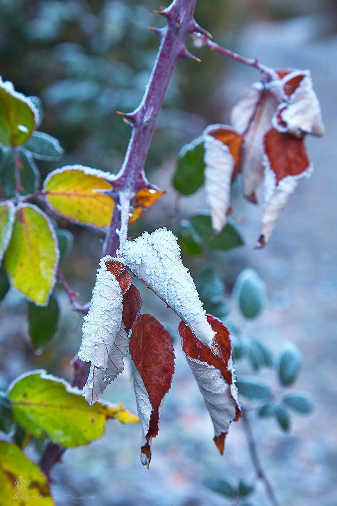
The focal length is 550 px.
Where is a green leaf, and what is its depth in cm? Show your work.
Pixel: (59, 410)
Opposite edges: (7, 393), (135, 422)
Size in the image = √((135 - 7)² + (422 - 393)²) = 131 px
Physical size ≈ 5.6 cm
Depth = focal length × physical size / size in the image = 550 × 5.6 / 131 = 23.5 cm
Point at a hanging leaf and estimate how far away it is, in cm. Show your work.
Pixel: (151, 374)
Opposite edges: (148, 465), (151, 316)
Size in the image = √((151 - 148)² + (465 - 316)²) = 149 px
Physical size ≈ 5.0 cm
Depth = focal length × physical size / size in the image = 550 × 5.0 / 149 = 18.5 cm
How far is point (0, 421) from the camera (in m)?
0.25
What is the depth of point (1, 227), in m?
0.24
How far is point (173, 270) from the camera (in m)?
0.17
